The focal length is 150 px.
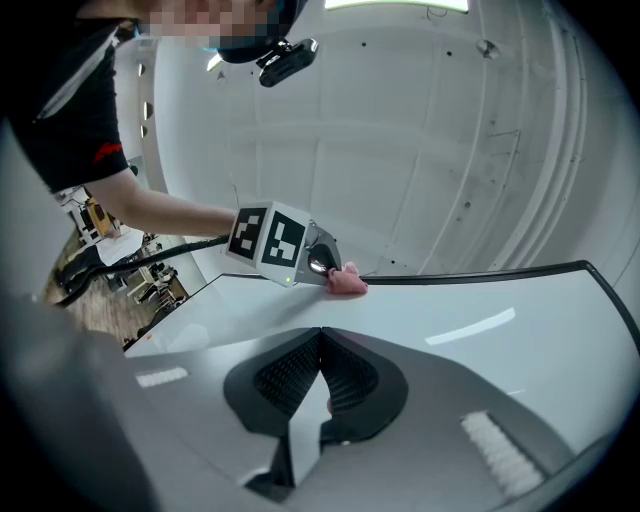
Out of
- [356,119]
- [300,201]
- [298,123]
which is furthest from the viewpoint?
[300,201]

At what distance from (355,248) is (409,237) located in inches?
35.16

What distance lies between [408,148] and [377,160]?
425mm

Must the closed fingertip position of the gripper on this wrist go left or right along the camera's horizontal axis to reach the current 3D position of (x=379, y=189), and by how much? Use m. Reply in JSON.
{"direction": "right", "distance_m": 0.830}

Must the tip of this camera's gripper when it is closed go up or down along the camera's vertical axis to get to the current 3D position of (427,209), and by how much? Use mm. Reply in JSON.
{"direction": "up", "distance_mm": 674}

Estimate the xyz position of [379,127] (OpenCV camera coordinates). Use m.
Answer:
(0.744, -1.621, 1.490)

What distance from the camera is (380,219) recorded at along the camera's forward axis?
212.3cm

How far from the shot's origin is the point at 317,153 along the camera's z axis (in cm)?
207.5

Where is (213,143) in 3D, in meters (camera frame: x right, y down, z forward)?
(-2.502, -2.660, 2.627)

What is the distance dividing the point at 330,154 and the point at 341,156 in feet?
0.584

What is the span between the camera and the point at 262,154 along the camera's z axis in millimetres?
2547

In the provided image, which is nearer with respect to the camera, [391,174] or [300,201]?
[391,174]

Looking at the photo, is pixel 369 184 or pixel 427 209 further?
pixel 369 184

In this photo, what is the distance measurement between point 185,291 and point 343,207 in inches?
237.03

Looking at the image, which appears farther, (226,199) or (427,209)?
(226,199)

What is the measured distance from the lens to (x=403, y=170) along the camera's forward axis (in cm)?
164.0

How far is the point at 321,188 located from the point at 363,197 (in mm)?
708

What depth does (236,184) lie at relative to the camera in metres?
3.279

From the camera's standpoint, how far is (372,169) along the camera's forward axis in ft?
6.014

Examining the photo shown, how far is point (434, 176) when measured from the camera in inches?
58.09

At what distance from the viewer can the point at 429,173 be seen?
4.889 ft

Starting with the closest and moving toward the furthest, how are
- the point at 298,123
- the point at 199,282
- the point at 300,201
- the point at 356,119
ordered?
the point at 356,119
the point at 298,123
the point at 300,201
the point at 199,282

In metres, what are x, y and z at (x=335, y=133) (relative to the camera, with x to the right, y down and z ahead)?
(0.217, -1.739, 1.789)

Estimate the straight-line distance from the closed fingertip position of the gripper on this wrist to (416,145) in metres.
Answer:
2.229

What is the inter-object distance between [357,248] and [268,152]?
96.39 inches

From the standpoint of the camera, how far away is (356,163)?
1897 millimetres

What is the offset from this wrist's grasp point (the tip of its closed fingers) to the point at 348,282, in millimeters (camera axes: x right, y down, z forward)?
(55, -9, 147)
